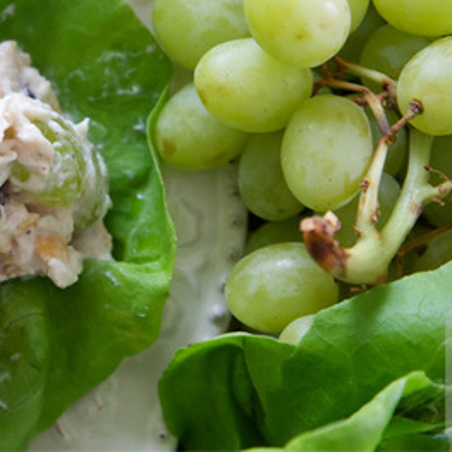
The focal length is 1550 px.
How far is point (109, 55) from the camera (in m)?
0.324
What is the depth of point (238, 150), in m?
0.316
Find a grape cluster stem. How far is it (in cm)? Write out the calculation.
Location: (366, 217)
Opposite edges: (337, 279), (432, 136)
Size in pixels = sqrt((432 - 337)^2 + (279 - 136)^2) = 172 px
Actual size ≈ 3.1 cm
Distance = focal length * actual size / size in pixels = 1550 * 3.1 / 172 = 27.9 cm
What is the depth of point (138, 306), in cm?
30.4
